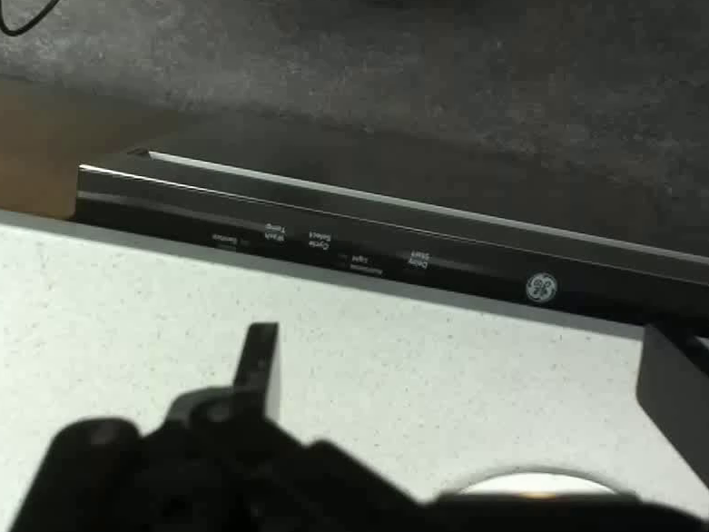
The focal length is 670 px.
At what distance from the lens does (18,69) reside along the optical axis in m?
1.205

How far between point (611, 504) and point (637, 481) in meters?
0.375

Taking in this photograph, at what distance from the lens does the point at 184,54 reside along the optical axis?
1194mm

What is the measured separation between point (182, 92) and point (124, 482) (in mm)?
1203

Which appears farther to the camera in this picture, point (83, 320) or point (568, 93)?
point (568, 93)

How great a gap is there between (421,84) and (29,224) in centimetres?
93.6

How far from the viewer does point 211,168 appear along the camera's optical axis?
500 mm

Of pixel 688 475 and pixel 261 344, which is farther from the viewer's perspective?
pixel 688 475

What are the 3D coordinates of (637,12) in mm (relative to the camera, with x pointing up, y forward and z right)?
(442, 1180, 491)

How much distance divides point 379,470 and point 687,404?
0.306 metres

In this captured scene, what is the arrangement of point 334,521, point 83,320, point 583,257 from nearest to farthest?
point 334,521 < point 83,320 < point 583,257

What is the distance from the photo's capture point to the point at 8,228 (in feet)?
1.229

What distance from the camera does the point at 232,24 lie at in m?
1.180

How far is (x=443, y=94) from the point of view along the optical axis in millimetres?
1216

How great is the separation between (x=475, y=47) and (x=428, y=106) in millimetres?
129

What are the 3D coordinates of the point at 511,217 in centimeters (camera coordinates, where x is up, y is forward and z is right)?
(4.2, 58.6, 13.6)

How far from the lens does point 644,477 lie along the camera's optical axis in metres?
0.430

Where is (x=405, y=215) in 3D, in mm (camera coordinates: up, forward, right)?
(35, 463, 35)

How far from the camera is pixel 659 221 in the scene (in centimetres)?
128.4

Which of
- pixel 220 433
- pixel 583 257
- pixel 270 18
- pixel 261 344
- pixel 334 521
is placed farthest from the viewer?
pixel 270 18

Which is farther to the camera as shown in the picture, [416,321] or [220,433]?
[416,321]

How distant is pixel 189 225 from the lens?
423 millimetres

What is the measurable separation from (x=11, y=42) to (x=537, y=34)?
951 mm
